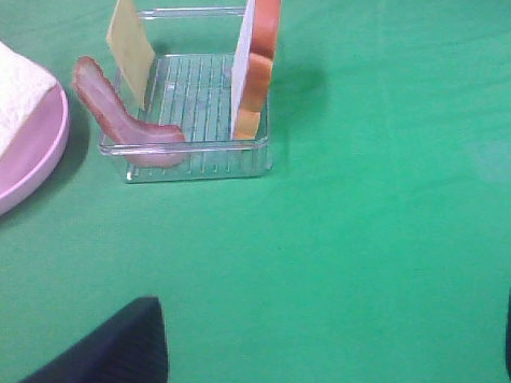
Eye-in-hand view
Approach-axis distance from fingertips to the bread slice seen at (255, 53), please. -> 311 millimetres
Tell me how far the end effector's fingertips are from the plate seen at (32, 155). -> 429 millimetres
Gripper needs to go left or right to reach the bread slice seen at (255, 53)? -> Left
